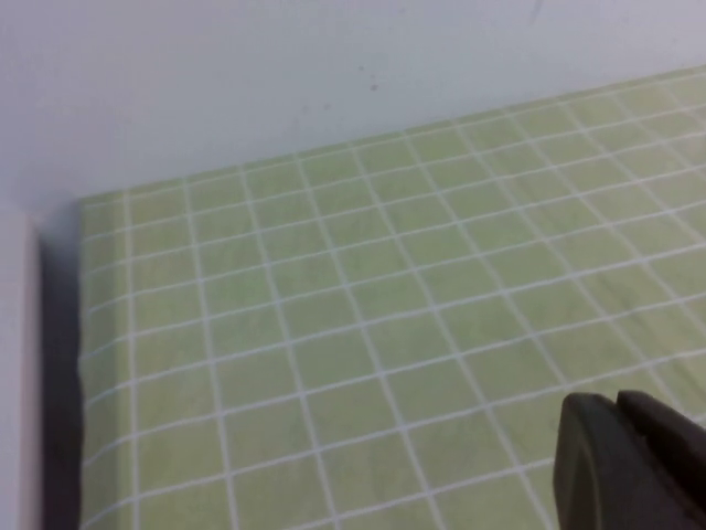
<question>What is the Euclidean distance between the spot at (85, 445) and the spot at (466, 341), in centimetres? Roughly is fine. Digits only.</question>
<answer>25</answer>
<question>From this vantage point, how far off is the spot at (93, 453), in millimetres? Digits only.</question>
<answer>405</answer>
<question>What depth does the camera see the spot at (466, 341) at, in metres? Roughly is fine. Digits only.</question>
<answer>0.43</answer>
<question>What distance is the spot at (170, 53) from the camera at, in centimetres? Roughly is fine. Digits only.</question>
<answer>52</answer>
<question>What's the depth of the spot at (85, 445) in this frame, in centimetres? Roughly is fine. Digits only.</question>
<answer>41</answer>
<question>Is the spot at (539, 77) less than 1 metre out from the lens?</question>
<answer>yes</answer>
